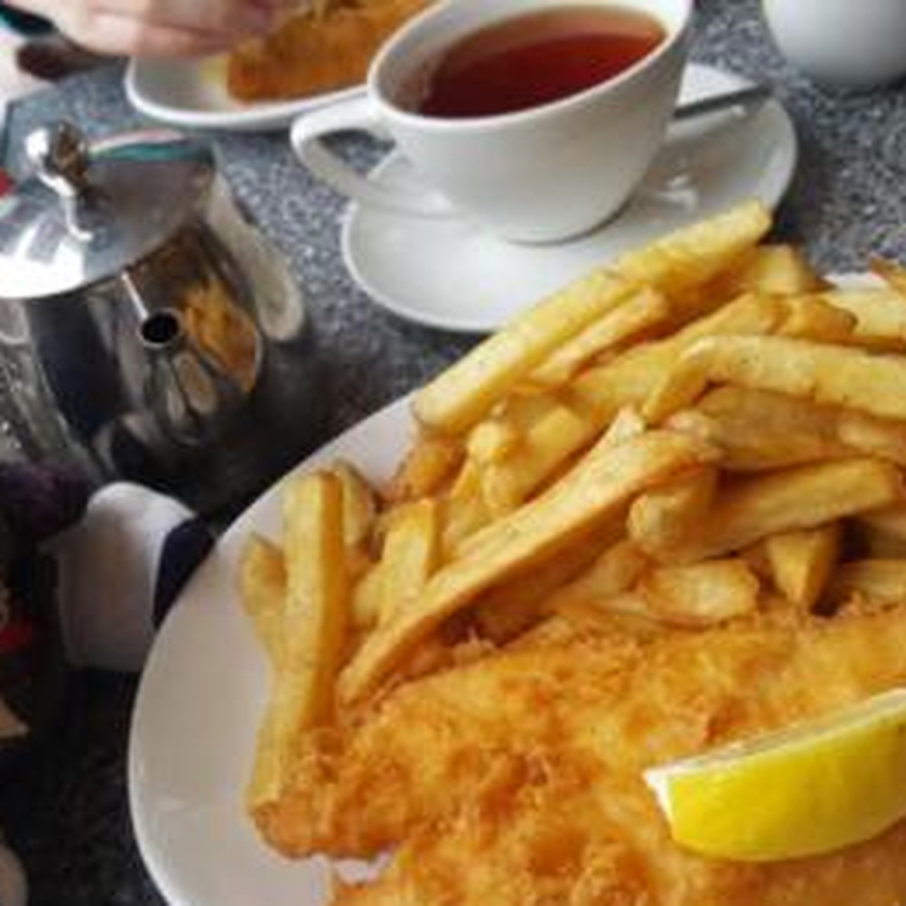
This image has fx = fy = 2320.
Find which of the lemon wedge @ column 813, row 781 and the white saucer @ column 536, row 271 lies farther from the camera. The white saucer
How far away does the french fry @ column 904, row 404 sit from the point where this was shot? 21.7 inches
